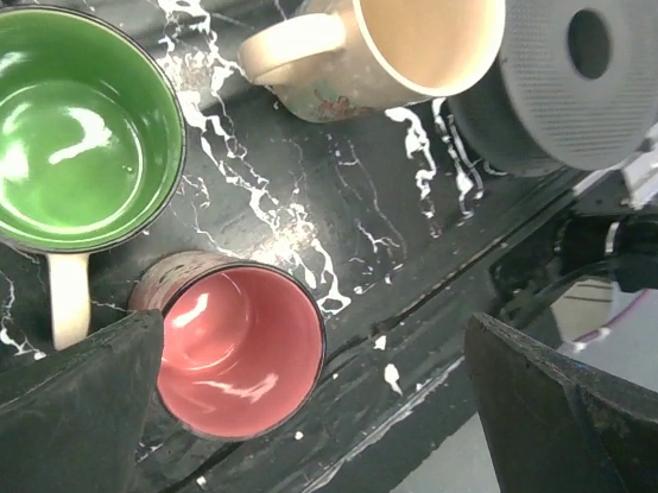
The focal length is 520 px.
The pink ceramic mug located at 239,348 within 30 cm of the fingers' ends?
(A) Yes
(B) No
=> (A)
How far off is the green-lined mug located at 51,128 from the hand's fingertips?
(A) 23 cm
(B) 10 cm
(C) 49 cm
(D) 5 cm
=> (A)
